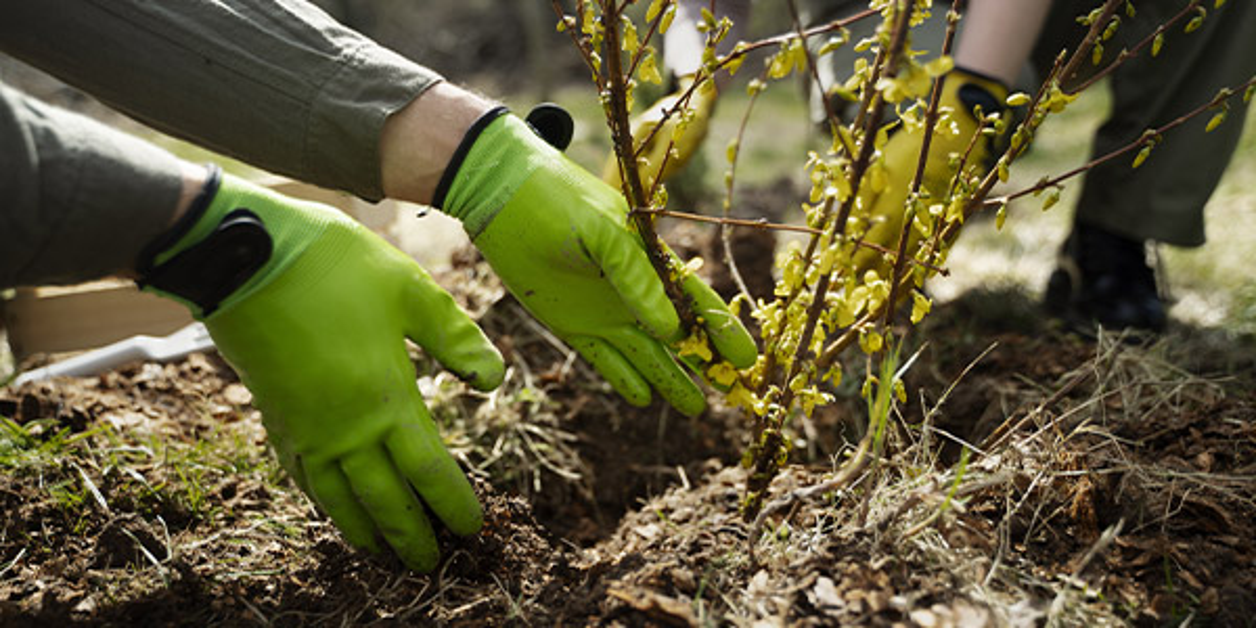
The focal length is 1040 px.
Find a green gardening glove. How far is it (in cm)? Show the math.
Pixel: (333, 356)
Endpoints: (208, 185), (459, 532)
Span in the image = sqrt((459 - 208)^2 + (532 - 185)^2) = 428 px
Actual span: about 25.9 cm
Distance from the camera = focal length * actual span / span in the image = 1040 * 25.9 / 428 = 62.9 cm
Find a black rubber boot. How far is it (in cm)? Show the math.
Pixel: (1104, 283)
Endpoints: (1060, 258), (1167, 321)
Span in the image = sqrt((1167 - 1060)^2 + (321 - 258)^2) = 124 px
Actual span: about 12.4 cm
Distance from the camera = focal length * actual span / span in the image = 1040 * 12.4 / 124 = 104.0 cm
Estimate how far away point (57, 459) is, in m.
0.700
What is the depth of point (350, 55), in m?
0.674
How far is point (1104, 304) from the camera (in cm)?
101.4
